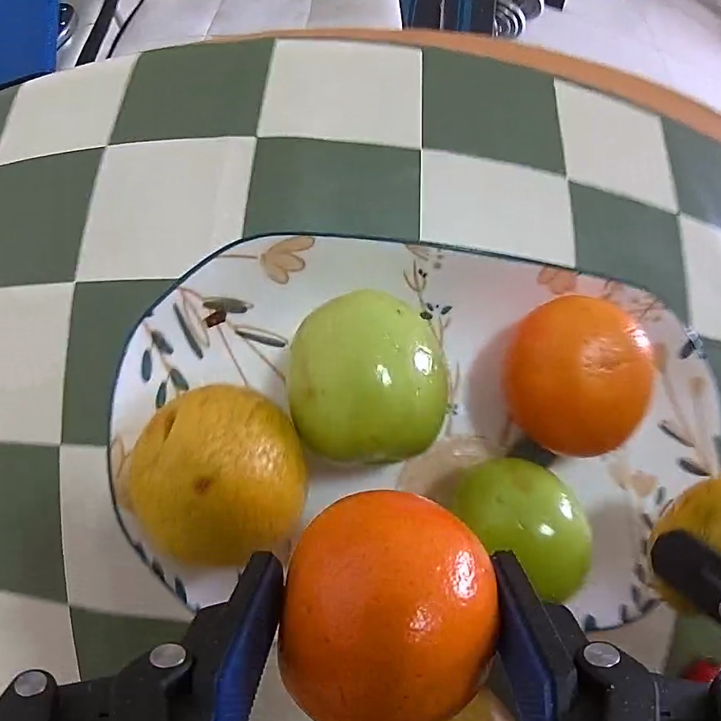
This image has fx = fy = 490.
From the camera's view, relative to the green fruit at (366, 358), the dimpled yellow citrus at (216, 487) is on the left.
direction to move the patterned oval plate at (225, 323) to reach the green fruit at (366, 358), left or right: right
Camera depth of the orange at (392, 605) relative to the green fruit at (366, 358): closer.
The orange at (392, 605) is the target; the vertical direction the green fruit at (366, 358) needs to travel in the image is down.
